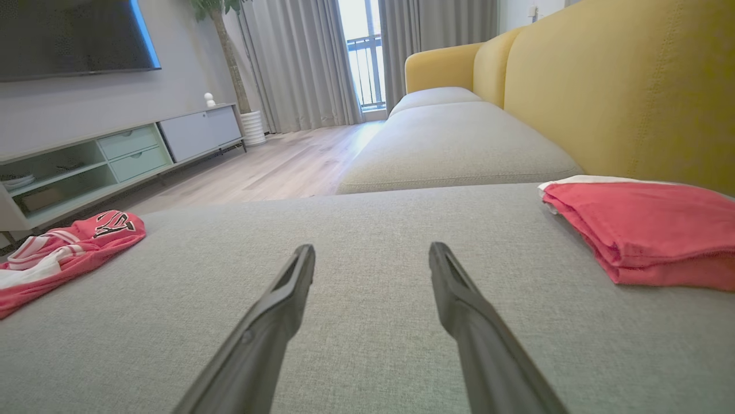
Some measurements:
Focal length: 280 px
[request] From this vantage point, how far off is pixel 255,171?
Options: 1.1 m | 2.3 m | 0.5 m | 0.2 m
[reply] 2.3 m
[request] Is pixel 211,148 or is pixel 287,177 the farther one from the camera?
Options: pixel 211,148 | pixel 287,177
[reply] pixel 211,148
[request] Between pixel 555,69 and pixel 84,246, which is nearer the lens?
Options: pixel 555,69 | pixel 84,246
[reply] pixel 84,246
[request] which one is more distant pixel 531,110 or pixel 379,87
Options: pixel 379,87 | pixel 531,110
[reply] pixel 379,87
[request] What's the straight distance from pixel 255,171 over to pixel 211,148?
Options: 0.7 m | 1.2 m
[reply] 0.7 m
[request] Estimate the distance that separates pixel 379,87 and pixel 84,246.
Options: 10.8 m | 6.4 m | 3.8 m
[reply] 3.8 m
